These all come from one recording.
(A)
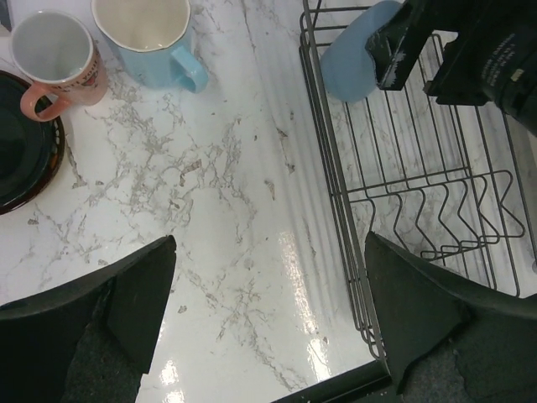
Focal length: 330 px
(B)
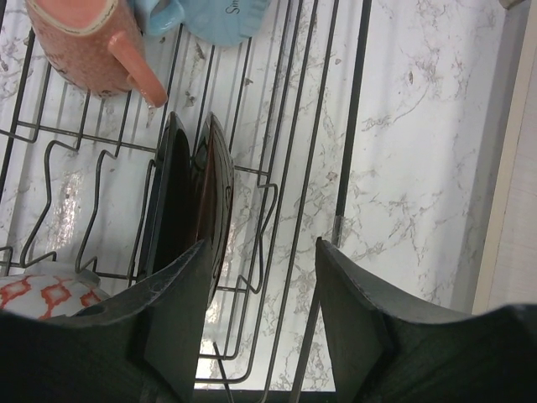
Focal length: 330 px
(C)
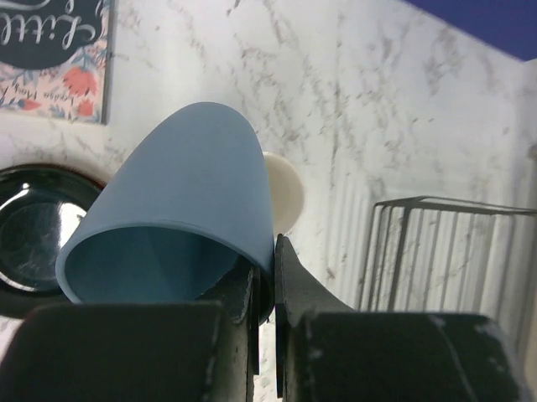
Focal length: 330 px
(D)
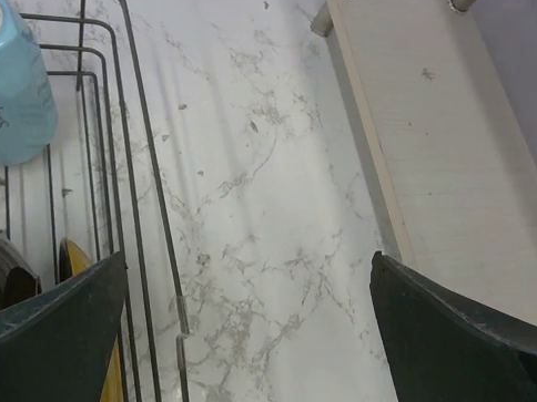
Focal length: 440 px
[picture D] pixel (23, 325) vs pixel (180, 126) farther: pixel (180, 126)
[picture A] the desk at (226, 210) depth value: 39.9 centimeters
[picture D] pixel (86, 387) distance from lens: 11.2 centimeters
